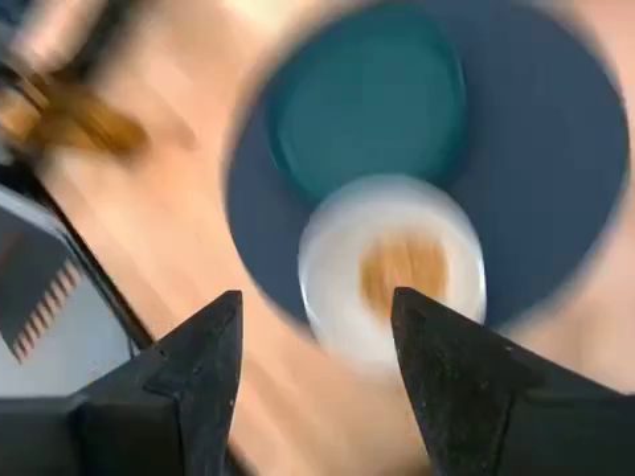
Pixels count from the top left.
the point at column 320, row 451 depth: 44.3cm.
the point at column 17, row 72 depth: 42.5cm.
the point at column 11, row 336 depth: 64.5cm.
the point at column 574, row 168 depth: 37.1cm.
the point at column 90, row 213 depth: 59.9cm.
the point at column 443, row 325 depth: 8.4cm.
